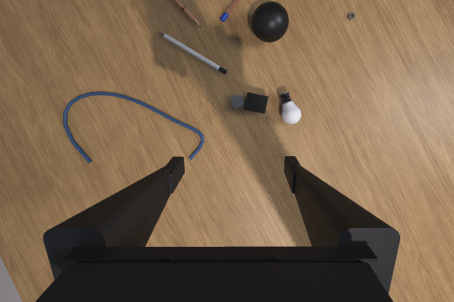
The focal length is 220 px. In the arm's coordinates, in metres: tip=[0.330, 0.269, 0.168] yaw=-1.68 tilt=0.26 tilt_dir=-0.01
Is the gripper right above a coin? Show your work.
Coin: at (238, 101)
Spot straight below the gripper: (243, 143)
Error right in the image ≈ -0.009 m
Error up in the image ≈ 0.070 m
Image right, in the arm's axes = (cos(yaw), sin(yaw)) = (cos(-1.68), sin(-1.68)) = (-0.109, -0.994)
Image up, in the arm's axes = (-sin(yaw), cos(yaw)) = (0.994, -0.109)
Move = error right · image right + error up · image up = -0.009 · (-0.109, -0.994) + 0.070 · (0.994, -0.109) = (0.071, 0.001) m
New position = tip + move = (0.330, 0.269) + (0.071, 0.001) = (0.401, 0.270) m
Distance to move = √(0.071² + 0.001²) = 0.071 m
Lined up (within 0.02 m)? 0.071 ≥ 0.02, so no
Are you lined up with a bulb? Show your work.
Bulb: at (290, 109)
Spot straight below the gripper: (243, 143)
Error right in the image ≈ 0.073 m
Error up in the image ≈ 0.054 m
Image right, in the arm's axes = (cos(yaw), sin(yaw)) = (cos(-1.68), sin(-1.68)) = (-0.109, -0.994)
Image up, in the arm's axes = (-sin(yaw), cos(yaw)) = (0.994, -0.109)
Move = error right · image right + error up · image up = 0.073 · (-0.109, -0.994) + 0.054 · (0.994, -0.109) = (0.046, -0.078) m
New position = tip + move = (0.330, 0.269) + (0.046, -0.078) = (0.376, 0.191) m
Distance to move = √(0.046² + (-0.078)²) = 0.091 m
Lined up (within 0.02 m)? 0.091 ≥ 0.02, so no
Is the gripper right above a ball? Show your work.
Ball: at (270, 21)
Spot straight below the gripper: (243, 143)
Error right in the image ≈ 0.040 m
Error up in the image ≈ 0.176 m
Image right, in the arm's axes = (cos(yaw), sin(yaw)) = (cos(-1.68), sin(-1.68)) = (-0.109, -0.994)
Image up, in the arm's axes = (-sin(yaw), cos(yaw)) = (0.994, -0.109)
Move = error right · image right + error up · image up = 0.040 · (-0.109, -0.994) + 0.176 · (0.994, -0.109) = (0.171, -0.059) m
New position = tip + move = (0.330, 0.269) + (0.171, -0.059) = (0.501, 0.210) m
Distance to move = √(0.171² + (-0.059)²) = 0.181 m
Lined up (within 0.02 m)? 0.181 ≥ 0.02, so no
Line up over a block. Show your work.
Block: at (256, 102)
Spot straight below the gripper: (243, 143)
Error right in the image ≈ 0.021 m
Error up in the image ≈ 0.065 m
Image right, in the arm's axes = (cos(yaw), sin(yaw)) = (cos(-1.68), sin(-1.68)) = (-0.109, -0.994)
Image up, in the arm's axes = (-sin(yaw), cos(yaw)) = (0.994, -0.109)
Move = error right · image right + error up · image up = 0.021 · (-0.109, -0.994) + 0.065 · (0.994, -0.109) = (0.062, -0.028) m
New position = tip + move = (0.330, 0.269) + (0.062, -0.028) = (0.392, 0.241) m
Distance to move = √(0.062² + (-0.028)²) = 0.068 m
Lined up to begin with (within 0.02 m)? 0.068 ≥ 0.02, so no
